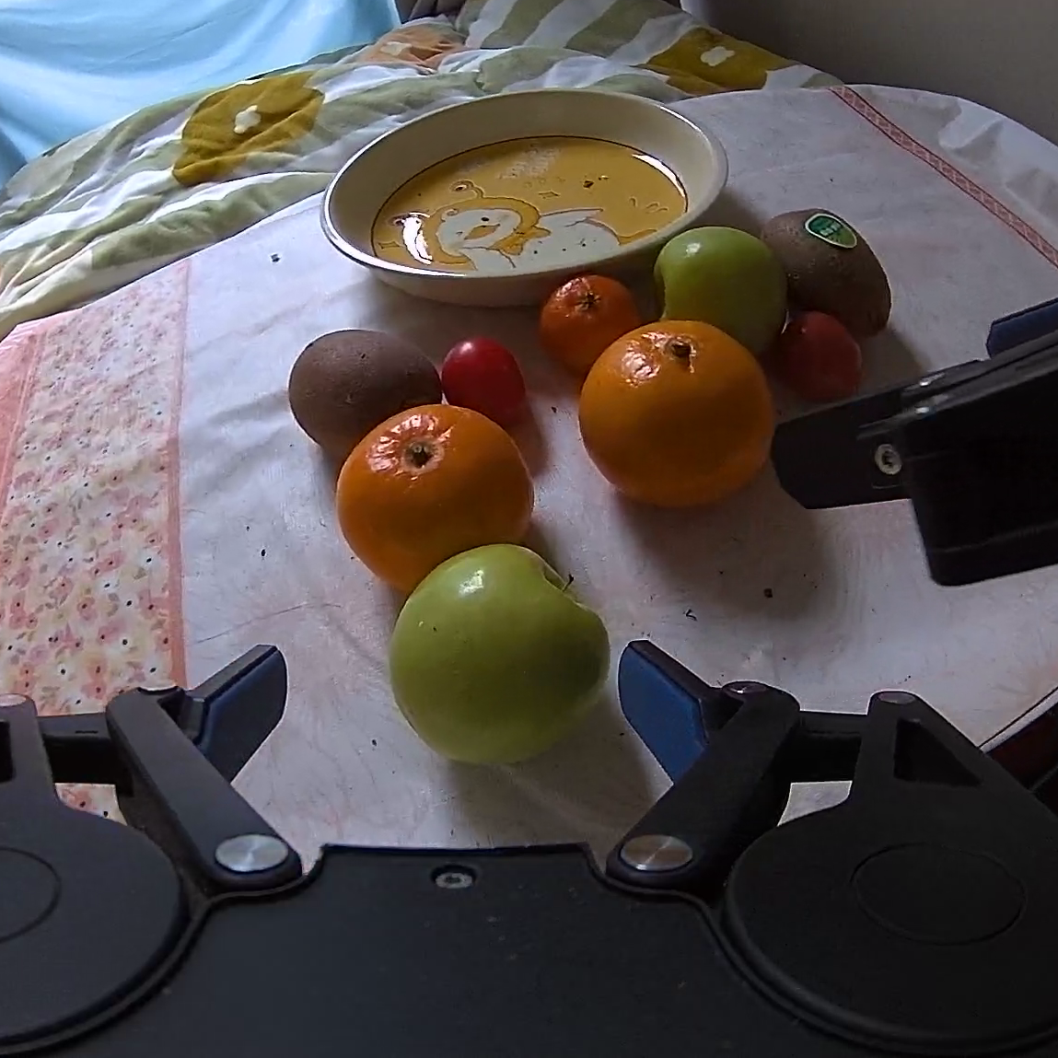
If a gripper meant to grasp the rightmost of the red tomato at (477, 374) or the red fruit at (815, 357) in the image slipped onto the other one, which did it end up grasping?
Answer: the red tomato
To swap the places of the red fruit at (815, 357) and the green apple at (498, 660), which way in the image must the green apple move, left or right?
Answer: right
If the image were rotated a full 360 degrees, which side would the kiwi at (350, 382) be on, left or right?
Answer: left
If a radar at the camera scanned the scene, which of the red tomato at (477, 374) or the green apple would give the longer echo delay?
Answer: the red tomato
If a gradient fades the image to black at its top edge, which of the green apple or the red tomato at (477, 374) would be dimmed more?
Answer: the red tomato
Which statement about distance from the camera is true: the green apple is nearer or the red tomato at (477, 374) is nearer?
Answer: the green apple is nearer
